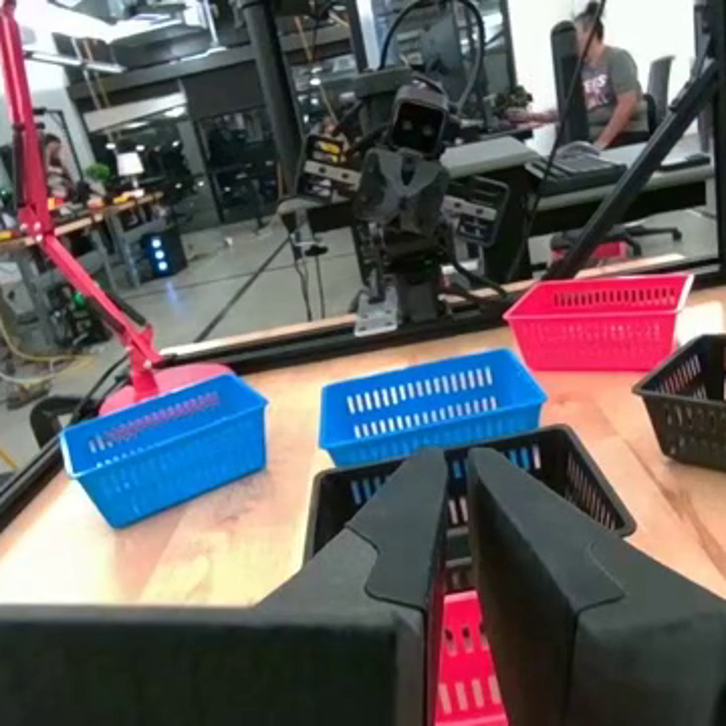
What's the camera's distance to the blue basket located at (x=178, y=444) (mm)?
That's 488mm.
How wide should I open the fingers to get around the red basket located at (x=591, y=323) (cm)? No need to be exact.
That'd be about 14cm.
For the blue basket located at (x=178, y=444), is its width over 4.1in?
yes
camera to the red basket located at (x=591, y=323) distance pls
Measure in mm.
567mm or so.
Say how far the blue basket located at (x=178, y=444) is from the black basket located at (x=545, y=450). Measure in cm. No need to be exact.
My estimate is 27cm.
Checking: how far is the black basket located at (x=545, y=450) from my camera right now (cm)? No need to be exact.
It's 39cm away.
